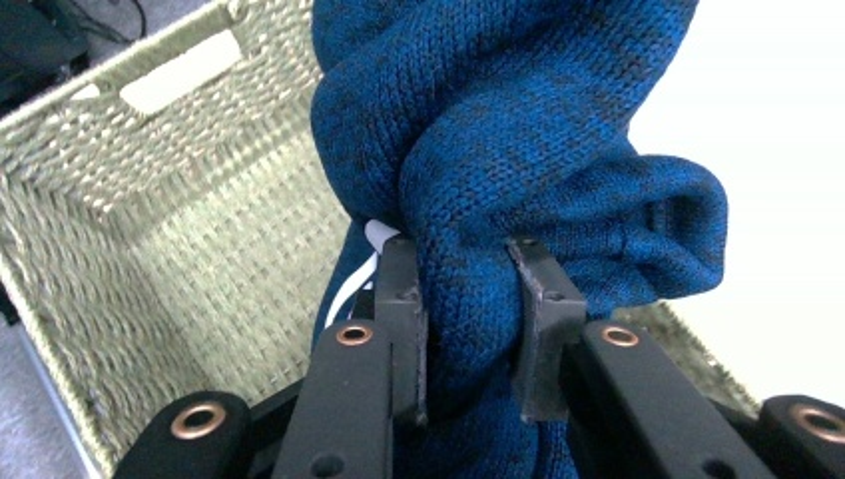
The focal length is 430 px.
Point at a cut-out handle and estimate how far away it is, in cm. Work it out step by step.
Location: (180, 80)
Edge pixels: (130, 105), (237, 43)
Span in the image = sqrt((237 - 130)^2 + (105 - 43)^2) = 124 px
Physical span: about 8.1 cm
Distance = focal length * physical span / span in the image = 430 * 8.1 / 124 = 28.1 cm
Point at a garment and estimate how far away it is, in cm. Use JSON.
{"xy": [519, 188], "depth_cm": 8.4}
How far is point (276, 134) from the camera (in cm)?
36.3
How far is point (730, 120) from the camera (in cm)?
36.1
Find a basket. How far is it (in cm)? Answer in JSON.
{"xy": [150, 230], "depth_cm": 34.6}
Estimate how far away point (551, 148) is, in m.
0.084
